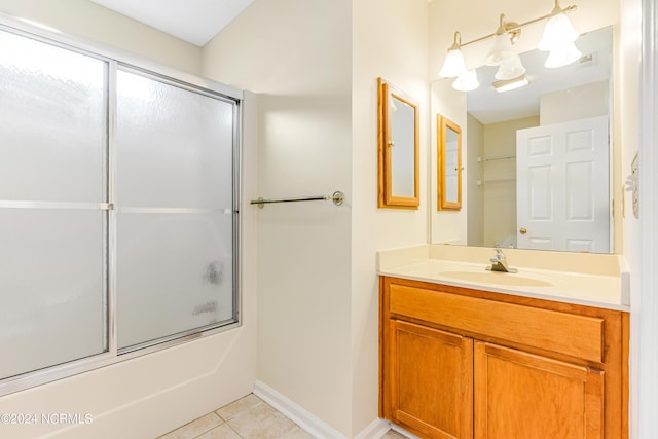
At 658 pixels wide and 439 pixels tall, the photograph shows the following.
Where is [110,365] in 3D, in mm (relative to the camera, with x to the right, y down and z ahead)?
(-1016, 679, 1415)

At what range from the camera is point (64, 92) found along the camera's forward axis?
4.32 feet

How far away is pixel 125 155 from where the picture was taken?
1.51 metres

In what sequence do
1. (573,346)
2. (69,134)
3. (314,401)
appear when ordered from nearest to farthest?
(573,346) < (69,134) < (314,401)

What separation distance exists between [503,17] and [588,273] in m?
1.42

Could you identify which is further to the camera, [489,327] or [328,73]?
[328,73]

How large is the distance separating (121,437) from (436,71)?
264 centimetres

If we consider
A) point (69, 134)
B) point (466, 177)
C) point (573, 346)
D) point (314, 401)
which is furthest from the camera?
point (466, 177)

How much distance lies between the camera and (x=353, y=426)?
1.44m

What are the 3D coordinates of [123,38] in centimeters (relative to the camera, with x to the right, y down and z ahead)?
(-148, -131, 220)

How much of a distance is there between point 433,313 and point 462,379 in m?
0.30

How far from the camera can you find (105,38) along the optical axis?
2.11m

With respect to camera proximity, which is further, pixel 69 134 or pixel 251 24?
pixel 251 24

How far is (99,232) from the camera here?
1.42 metres

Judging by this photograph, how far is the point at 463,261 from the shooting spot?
187 centimetres

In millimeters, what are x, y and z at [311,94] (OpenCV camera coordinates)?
(-96, -670, 1625)

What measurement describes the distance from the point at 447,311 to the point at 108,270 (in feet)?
5.21

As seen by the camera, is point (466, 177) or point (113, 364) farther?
point (466, 177)

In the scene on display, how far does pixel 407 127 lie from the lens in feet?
5.89

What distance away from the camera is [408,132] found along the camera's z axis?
1805 mm

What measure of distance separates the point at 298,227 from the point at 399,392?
3.25ft

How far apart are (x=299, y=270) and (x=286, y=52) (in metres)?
1.26

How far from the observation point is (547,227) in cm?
161
